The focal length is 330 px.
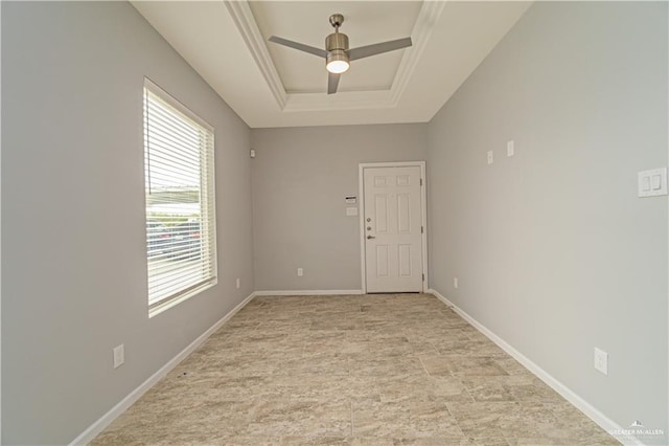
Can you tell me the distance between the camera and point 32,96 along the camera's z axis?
58.3 inches

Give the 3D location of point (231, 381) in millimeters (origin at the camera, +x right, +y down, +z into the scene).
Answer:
(-751, 1154, 2383)

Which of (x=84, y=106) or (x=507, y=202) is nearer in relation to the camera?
(x=84, y=106)

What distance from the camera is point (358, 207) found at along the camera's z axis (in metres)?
5.09

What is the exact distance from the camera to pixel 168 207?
2734 mm

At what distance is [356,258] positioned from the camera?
5113mm

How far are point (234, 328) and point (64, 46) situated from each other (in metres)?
2.84

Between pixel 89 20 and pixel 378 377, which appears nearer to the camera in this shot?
pixel 89 20

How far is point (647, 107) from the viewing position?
4.91ft

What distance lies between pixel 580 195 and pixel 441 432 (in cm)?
156

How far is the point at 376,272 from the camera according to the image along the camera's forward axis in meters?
5.12

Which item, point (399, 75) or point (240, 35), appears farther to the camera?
point (399, 75)

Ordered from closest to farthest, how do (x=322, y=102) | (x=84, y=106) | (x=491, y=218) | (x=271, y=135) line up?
(x=84, y=106) < (x=491, y=218) < (x=322, y=102) < (x=271, y=135)

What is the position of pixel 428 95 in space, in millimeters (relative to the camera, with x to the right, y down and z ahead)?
(1134, -1539, 3961)

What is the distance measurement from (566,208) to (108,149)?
2830mm

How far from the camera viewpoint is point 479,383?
7.43 feet

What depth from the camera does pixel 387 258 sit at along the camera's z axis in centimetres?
512

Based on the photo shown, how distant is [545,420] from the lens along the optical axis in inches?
72.7

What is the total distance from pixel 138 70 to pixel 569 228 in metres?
3.03

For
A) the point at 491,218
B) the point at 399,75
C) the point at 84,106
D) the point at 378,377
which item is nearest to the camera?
the point at 84,106

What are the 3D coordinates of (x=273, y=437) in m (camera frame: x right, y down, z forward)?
(-0.33, 1.15, 1.76)

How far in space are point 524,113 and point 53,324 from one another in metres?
3.21

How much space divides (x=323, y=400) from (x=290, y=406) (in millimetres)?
216
